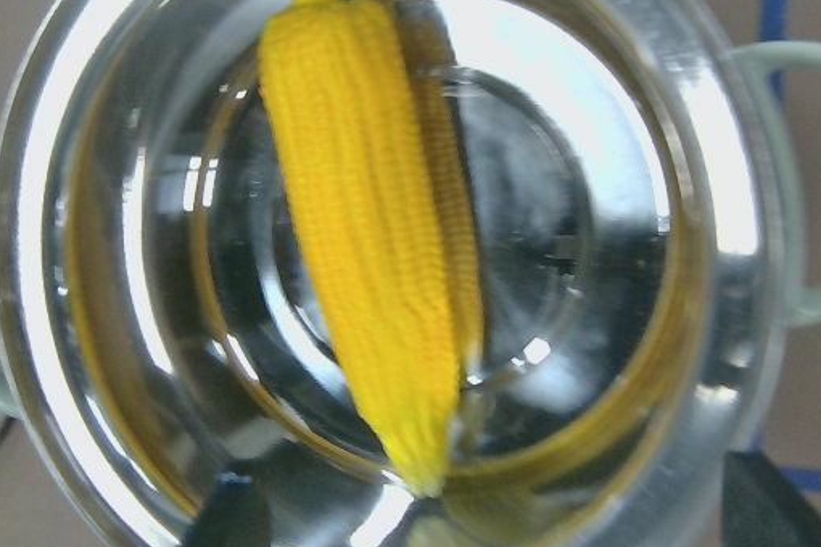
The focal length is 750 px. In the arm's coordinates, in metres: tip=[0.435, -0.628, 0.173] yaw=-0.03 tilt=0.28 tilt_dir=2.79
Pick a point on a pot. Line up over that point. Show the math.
Pot: pixel (161, 330)
Spot straight below the gripper: (560, 348)
Gap right in the image ≈ -0.142 m
Gap up in the image ≈ 0.011 m
Image right, in the arm's axes = (cos(yaw), sin(yaw)) = (cos(-0.03), sin(-0.03)) = (1.000, -0.030)
Image up, in the arm's axes = (-sin(yaw), cos(yaw)) = (0.030, 1.000)
Move = gap right × image right + gap up × image up = -0.142 × (1.000, -0.030) + 0.011 × (0.030, 1.000) = (-0.142, 0.015) m
Goal = tip + move = (0.435, -0.628) + (-0.142, 0.015) = (0.293, -0.613) m
Length of the move = √((-0.142)² + 0.015²) = 0.143 m
Already lined up (within 0.02 m)? 0.143 ≥ 0.02, so no
